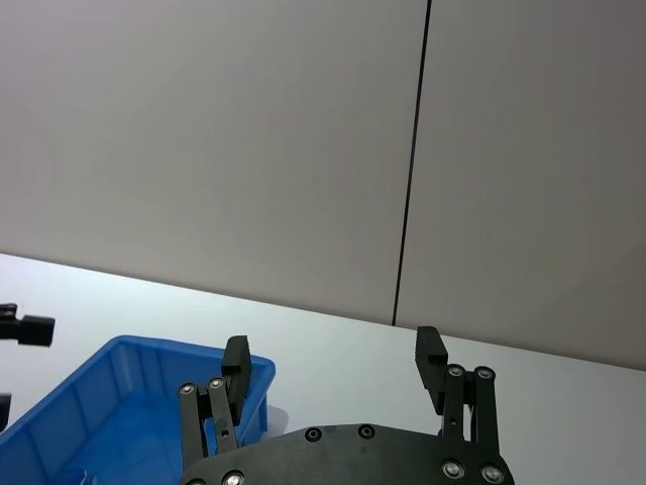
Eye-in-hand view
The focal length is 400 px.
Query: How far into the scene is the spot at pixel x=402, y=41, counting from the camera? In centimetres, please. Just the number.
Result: 43.7
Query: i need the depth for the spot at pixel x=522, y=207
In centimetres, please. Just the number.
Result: 46.7
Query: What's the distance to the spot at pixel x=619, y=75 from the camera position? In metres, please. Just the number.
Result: 0.395
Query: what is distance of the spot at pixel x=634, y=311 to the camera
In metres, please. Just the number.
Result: 0.475
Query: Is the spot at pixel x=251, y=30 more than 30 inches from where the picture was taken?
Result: no
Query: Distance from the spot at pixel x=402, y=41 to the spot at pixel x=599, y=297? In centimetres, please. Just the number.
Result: 38.4
